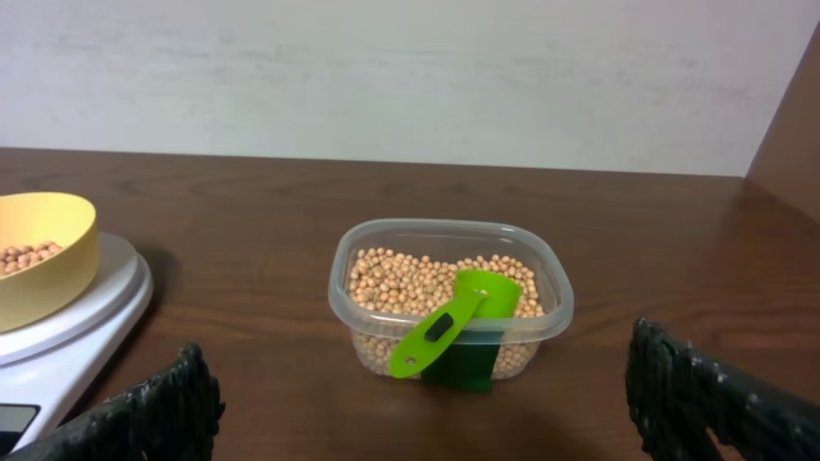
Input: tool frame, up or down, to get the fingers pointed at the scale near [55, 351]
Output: down
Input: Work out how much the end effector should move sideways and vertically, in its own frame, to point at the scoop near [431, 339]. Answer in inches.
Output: right 0.5, down 2.8
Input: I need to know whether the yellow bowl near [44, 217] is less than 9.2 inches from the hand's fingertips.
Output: Nope
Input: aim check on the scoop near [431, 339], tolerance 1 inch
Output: Nope
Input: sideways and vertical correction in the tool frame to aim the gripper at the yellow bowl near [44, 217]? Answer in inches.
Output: left 11.2, down 2.1
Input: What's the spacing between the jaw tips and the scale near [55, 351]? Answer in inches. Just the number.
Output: 11.5
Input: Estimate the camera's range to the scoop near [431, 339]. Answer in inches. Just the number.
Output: 8.4
